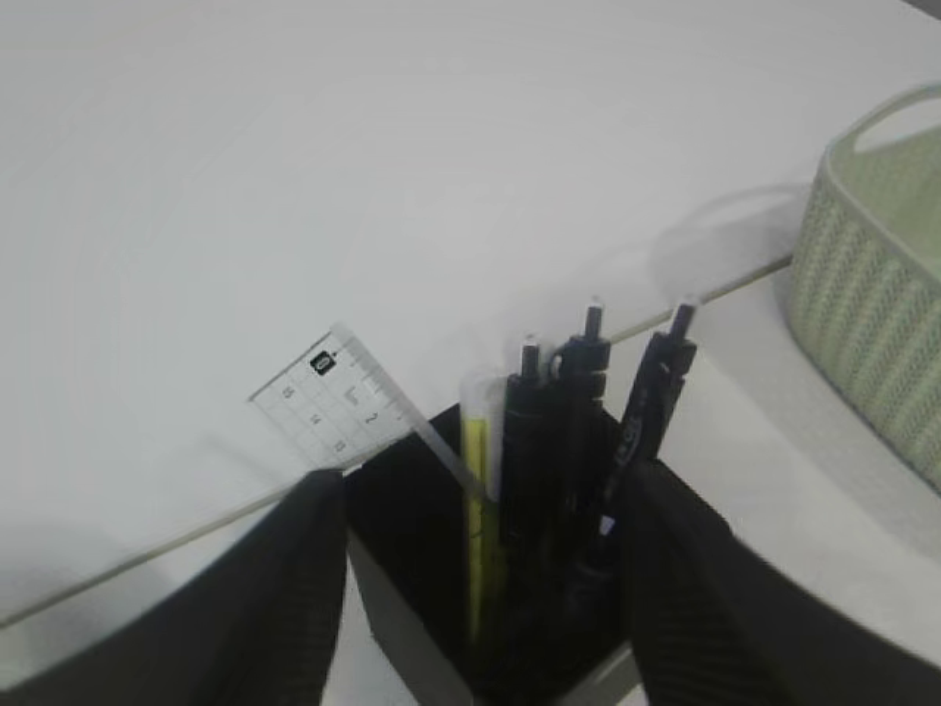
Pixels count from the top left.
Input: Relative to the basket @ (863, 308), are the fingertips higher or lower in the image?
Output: Lower.
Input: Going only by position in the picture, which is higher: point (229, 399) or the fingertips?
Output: Point (229, 399).
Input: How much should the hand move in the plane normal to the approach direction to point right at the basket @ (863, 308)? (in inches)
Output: 5.9 in right and 0.9 in down.
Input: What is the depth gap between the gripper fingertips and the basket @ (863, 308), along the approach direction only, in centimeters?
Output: 17.0 cm.
